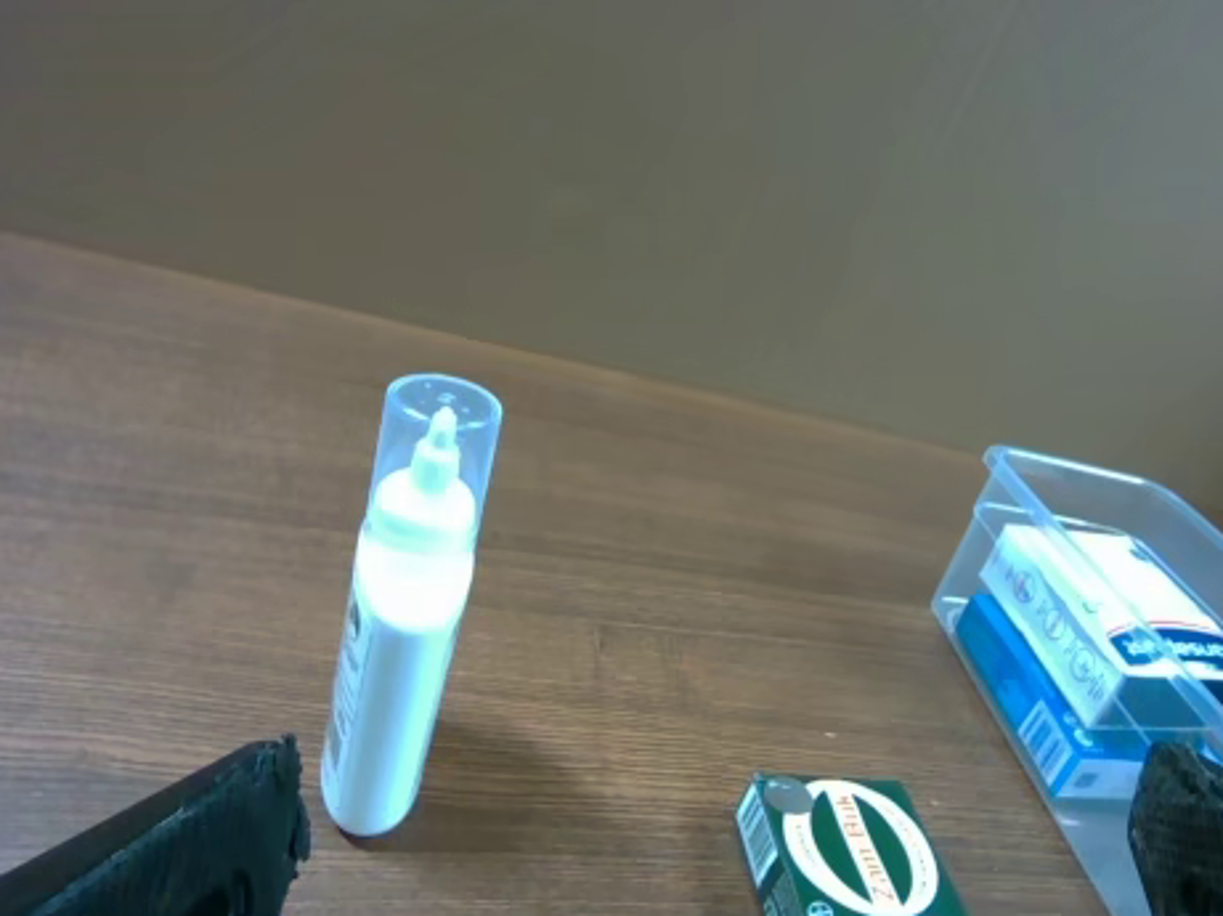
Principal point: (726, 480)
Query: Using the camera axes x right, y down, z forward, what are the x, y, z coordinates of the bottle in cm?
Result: -7.9, 2.4, 21.8
